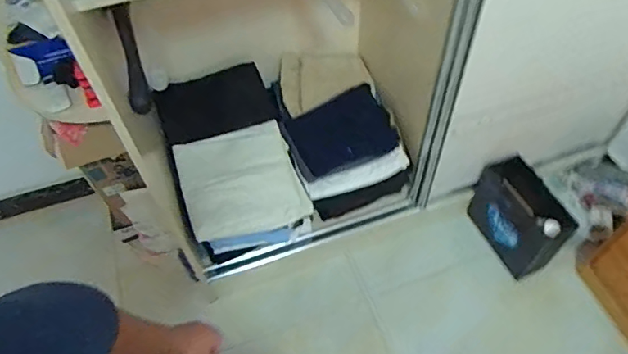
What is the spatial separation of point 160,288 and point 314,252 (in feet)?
2.046

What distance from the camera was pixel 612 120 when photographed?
1849mm

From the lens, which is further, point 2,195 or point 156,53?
point 2,195

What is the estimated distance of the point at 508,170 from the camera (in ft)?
5.595

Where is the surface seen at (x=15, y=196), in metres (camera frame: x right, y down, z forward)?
(-1.321, 0.085, 2.091)

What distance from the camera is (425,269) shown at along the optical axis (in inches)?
73.67

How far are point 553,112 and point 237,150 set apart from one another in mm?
1083

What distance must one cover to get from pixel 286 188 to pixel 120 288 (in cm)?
80.3

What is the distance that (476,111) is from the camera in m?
1.475

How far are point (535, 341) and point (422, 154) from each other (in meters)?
0.811

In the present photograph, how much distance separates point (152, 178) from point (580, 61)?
4.614 ft

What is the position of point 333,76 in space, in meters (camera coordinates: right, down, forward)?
(0.084, -0.428, 2.009)

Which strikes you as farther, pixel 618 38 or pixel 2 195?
pixel 2 195

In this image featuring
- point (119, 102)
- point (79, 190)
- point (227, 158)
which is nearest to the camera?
point (119, 102)

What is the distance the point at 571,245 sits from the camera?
5.915ft

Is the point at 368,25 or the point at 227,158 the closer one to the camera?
the point at 227,158

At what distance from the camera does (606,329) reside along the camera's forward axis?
5.380 ft

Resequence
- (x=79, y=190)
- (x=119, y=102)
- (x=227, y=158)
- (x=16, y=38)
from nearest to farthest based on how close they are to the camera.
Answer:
(x=16, y=38) < (x=119, y=102) < (x=227, y=158) < (x=79, y=190)

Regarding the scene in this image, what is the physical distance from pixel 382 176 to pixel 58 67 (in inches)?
40.48

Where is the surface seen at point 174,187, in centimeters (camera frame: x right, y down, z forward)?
(-47.7, 3.5, 161.7)

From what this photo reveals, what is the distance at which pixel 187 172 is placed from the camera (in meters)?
1.568

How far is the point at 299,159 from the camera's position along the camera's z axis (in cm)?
167.4

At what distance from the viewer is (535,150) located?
5.895ft
